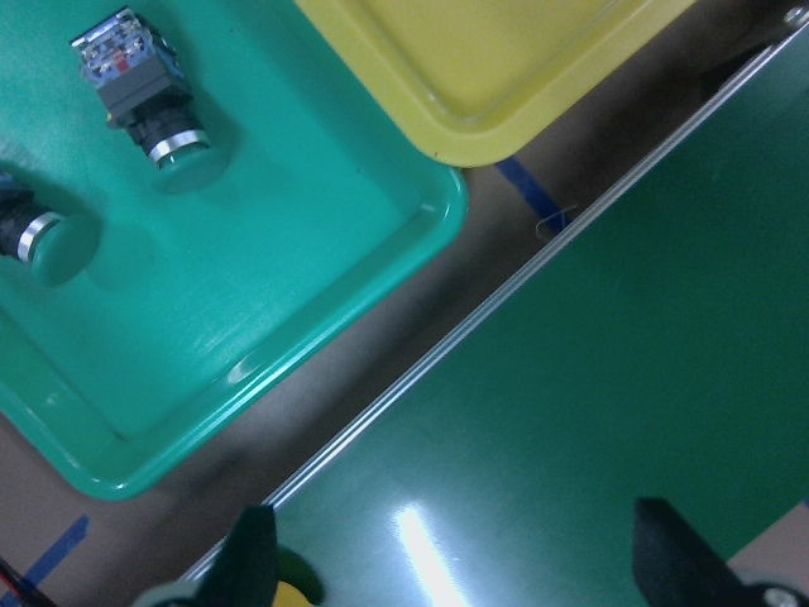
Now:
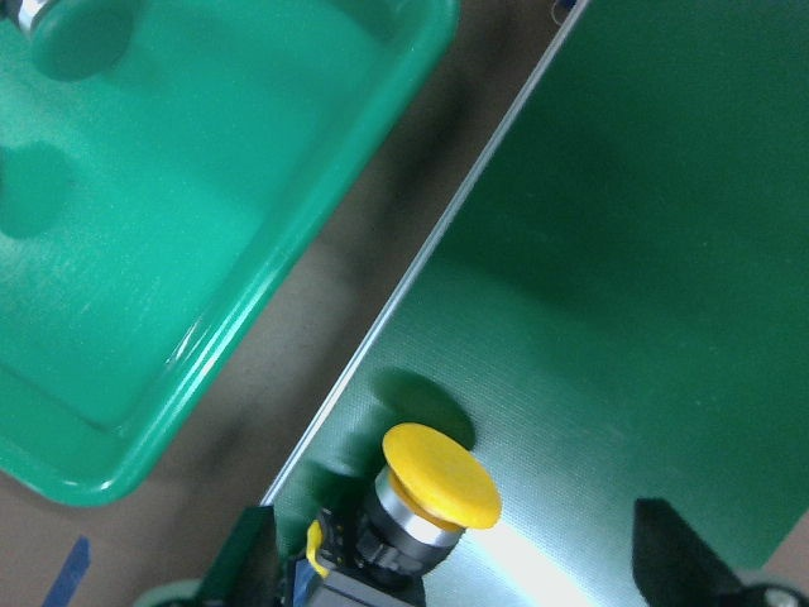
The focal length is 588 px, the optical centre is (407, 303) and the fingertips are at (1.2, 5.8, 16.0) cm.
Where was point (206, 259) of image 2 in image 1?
[236, 337]
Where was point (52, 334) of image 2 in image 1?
[108, 362]
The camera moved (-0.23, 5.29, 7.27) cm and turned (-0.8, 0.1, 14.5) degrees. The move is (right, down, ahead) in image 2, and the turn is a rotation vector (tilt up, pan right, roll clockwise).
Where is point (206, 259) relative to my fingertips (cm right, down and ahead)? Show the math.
Match in image 1: (236, 337)
Lens distortion: small
Without the rotation = (236, 337) rotated by (0.8, -0.1, -14.5) degrees = (248, 371)
Shift in y = 371 − 259 = 112 px
Pixels from centre = 371 − 303 = 68 px
Depth = (focal length × move down − pixels from centre × move ahead) ÷ shift = (588 × 5.29 − 68 × 7.27) ÷ 112 = (3110.52 − 494.36) ÷ 112 = 2616.16 ÷ 112 = 23.4 cm
Right of the camera = (x − centre x) × depth ÷ focal length = (206 − 407) × 23.4 ÷ 588 = -8.0 cm
Down from the camera = (y − centre y) × depth ÷ focal length = (259 − 303) × 23.4 ÷ 588 = -1.8 cm
Offset = (right, down, depth) − fingertips = (-8.0, -1.8, 23.4) − (1.2, 5.8, 16.0) = (-9.2, -7.6, 7.4) cm
Is that point where the fingertips would close? no
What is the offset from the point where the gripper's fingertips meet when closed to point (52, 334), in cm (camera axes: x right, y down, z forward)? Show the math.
Match in image 1: (108, 362)
Lens distortion: small
Without the rotation = (108, 362) rotated by (0.8, -0.1, -14.5) degrees = (131, 427)
Shift in y = 427 − 334 = 93 px
Pixels from centre = 427 − 303 = 124 px
Depth = (focal length × move down − pixels from centre × move ahead) ÷ shift = (588 × 5.29 − 124 × 7.27) ÷ 93 = (3110.52 − 901.48) ÷ 93 = 2209.04 ÷ 93 = 23.8 cm
Right of the camera = (x − centre x) × depth ÷ focal length = (52 − 407) × 23.8 ÷ 588 = -14.4 cm
Down from the camera = (y − centre y) × depth ÷ focal length = (334 − 303) × 23.8 ÷ 588 = 1.3 cm
Offset = (right, down, depth) − fingertips = (-14.4, 1.3, 23.8) − (1.2, 5.8, 16.0) = (-15.6, -4.5, 7.8) cm
Is that point where the fingertips would close? no
